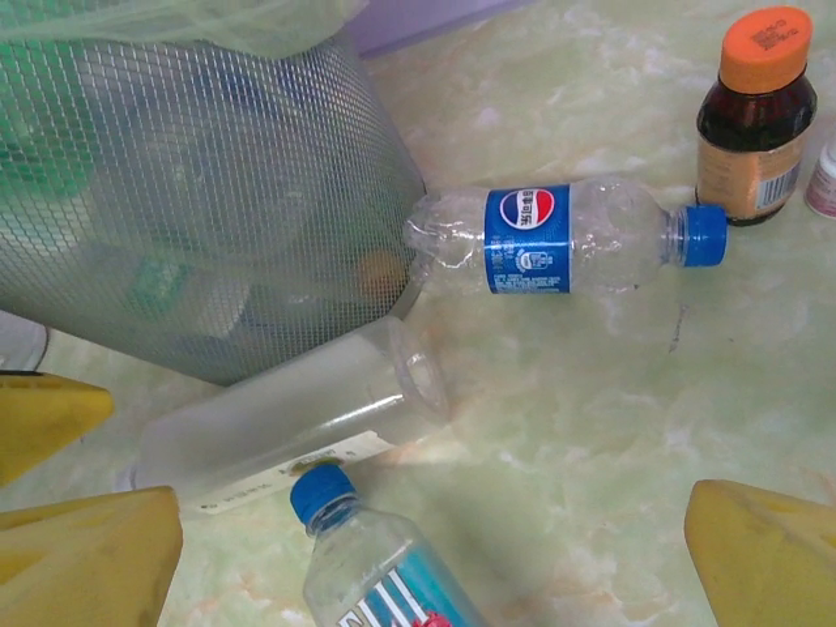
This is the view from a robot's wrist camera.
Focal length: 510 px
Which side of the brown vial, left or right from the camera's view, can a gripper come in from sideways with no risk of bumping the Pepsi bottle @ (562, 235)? Right
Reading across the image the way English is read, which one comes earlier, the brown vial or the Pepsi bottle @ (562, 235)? The Pepsi bottle
